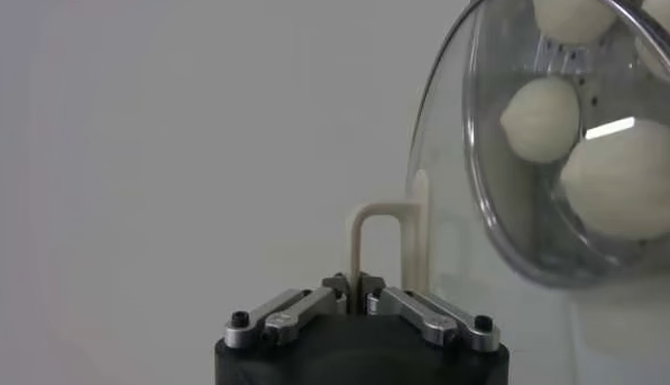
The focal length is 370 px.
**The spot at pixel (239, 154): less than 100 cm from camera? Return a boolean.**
True

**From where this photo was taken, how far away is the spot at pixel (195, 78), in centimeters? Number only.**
59.4

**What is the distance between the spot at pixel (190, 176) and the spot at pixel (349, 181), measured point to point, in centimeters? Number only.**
25.2

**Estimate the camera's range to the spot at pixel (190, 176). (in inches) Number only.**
22.9

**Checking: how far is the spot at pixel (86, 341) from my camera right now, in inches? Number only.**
22.1

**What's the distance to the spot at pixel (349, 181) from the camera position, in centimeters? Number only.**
58.1

